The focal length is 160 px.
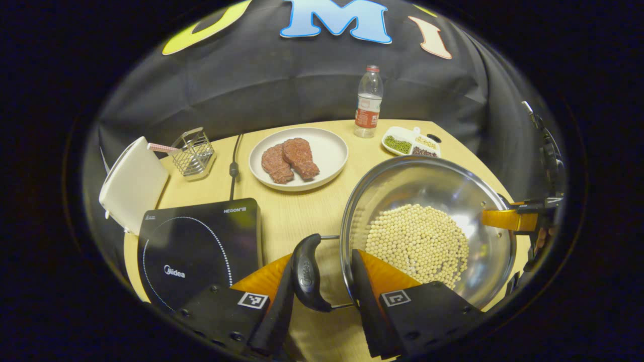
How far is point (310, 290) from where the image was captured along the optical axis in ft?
0.30

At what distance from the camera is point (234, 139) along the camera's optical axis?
44.2cm

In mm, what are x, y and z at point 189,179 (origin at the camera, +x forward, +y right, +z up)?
(304, -334, 9)

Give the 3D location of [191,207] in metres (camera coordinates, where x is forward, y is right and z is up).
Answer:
(0.194, -0.211, -0.045)

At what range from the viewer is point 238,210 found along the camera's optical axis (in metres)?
0.20

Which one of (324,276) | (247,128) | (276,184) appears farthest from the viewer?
(247,128)

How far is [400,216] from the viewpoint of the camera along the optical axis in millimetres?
218

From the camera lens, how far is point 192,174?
0.30 metres

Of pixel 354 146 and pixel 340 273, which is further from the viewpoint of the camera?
pixel 354 146

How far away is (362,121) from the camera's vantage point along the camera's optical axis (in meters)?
0.38

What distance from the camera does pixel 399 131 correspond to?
41.6 centimetres

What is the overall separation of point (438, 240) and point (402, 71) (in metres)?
0.57

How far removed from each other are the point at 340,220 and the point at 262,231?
125 millimetres

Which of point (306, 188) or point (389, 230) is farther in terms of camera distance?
point (306, 188)

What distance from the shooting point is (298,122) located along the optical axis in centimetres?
49.6

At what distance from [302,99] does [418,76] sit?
1.454ft

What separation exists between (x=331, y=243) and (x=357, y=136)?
0.34 metres

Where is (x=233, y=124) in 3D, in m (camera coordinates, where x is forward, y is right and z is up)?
(0.430, -0.284, 0.214)

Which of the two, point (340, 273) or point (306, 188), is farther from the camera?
point (306, 188)

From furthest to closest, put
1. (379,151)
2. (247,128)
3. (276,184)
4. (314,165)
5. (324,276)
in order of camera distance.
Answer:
1. (247,128)
2. (379,151)
3. (314,165)
4. (276,184)
5. (324,276)

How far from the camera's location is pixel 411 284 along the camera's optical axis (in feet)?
0.24

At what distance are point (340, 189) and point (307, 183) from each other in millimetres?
66

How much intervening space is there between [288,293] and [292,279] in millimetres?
19
